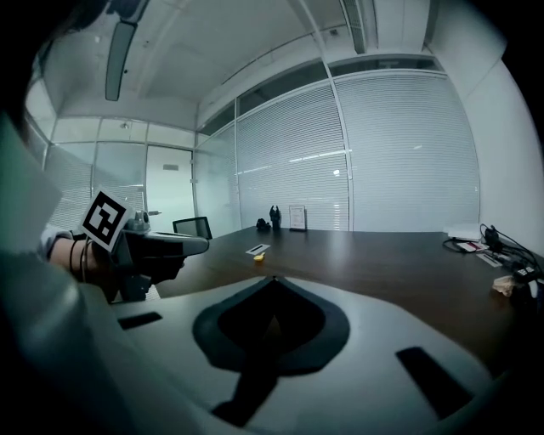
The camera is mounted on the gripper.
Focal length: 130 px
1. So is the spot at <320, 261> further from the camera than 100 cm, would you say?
No
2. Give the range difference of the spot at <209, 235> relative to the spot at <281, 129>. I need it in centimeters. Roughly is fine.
33
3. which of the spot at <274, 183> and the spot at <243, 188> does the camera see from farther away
spot at <243, 188>
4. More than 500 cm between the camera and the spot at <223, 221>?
No
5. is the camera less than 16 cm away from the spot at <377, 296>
No
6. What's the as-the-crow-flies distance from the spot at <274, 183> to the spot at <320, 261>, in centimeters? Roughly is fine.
99
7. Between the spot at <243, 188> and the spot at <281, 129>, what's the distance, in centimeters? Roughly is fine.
84
